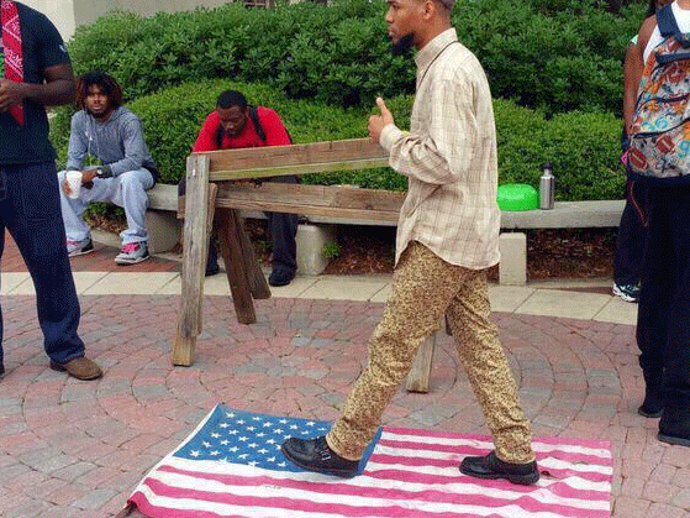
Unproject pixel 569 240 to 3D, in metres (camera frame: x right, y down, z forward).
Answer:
(1.71, -0.14, 7.13)

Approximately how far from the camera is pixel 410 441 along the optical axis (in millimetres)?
4051

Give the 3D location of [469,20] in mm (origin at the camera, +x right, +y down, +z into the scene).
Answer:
(1176, -2248, 8866)

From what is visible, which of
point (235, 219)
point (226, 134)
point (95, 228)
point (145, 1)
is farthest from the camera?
point (145, 1)

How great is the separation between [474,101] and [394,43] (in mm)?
361

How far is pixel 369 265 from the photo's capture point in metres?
6.94

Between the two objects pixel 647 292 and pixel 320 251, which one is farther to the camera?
pixel 320 251

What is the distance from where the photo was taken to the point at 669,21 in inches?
142

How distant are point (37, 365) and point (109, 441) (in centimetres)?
121

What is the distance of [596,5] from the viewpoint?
1069 cm

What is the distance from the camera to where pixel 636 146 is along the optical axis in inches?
146

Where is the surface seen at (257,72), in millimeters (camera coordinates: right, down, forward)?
(-863, -1838, 9313)

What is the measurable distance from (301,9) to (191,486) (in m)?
7.23

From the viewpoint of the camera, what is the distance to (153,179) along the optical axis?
7598 millimetres

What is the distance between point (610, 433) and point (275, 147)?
2.09 metres

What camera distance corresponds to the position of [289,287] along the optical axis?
21.5 feet

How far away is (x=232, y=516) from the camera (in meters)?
3.48

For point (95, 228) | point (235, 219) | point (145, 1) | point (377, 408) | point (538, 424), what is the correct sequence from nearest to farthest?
point (377, 408) → point (538, 424) → point (235, 219) → point (95, 228) → point (145, 1)

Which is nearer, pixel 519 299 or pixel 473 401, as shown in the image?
pixel 473 401

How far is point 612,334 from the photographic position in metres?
5.35

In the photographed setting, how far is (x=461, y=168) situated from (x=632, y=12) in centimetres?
706

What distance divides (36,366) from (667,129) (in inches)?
137

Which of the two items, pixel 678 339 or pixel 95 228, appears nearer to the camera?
pixel 678 339
